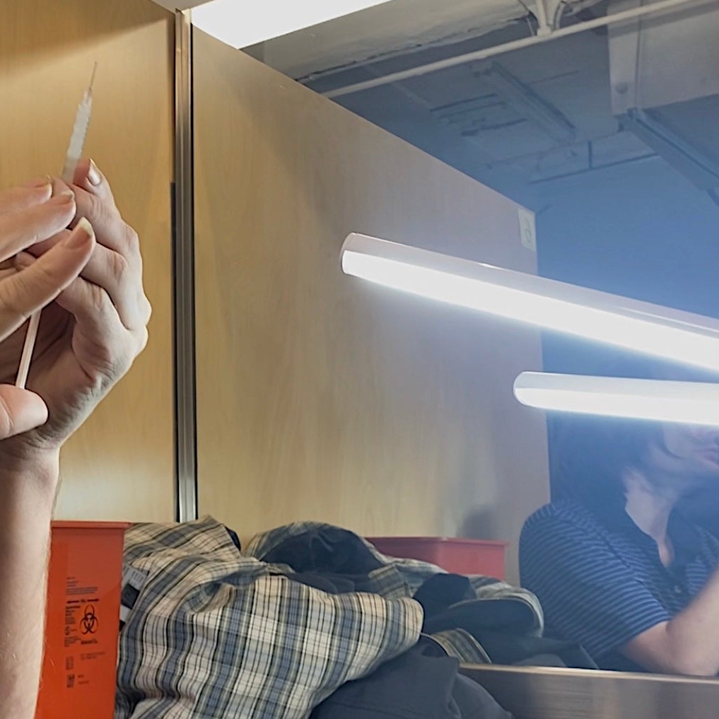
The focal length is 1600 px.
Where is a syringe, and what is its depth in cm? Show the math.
Position in the image: (68, 177)
Opposite edges: (18, 386), (97, 63)
Span in pixels = √((97 − 18)² + (386 − 63)²) = 333 px
Physical span ≈ 20.0 cm
Depth = focal length × physical span / span in pixels = 1600 × 20.0 / 333 = 96.1 cm
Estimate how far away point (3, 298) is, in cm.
81.4
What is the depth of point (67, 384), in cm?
101.1
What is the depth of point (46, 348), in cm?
104.7
